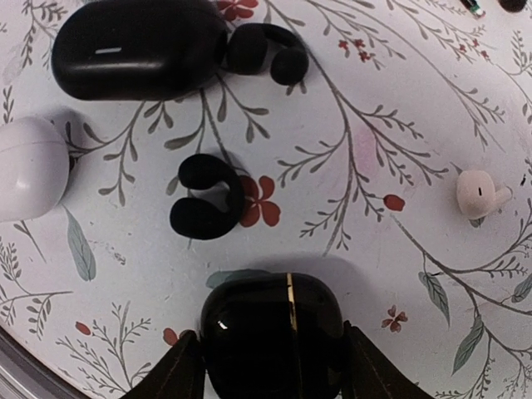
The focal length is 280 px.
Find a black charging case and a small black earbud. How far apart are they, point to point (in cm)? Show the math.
Black charging case: pixel (120, 49), depth ≈ 6.9 cm
Small black earbud: pixel (196, 219), depth ≈ 8.3 cm
Gap in the image plane ≈ 5.5 cm
Depth gap = 8.3 − 6.9 = 1.4 cm
Total distance = √(gap in the image plane² + depth gap²) = √(5.5² + 1.4²) = 5.7 cm
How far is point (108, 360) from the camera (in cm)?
9.7
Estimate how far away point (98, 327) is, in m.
0.097
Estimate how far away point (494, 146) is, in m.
0.089
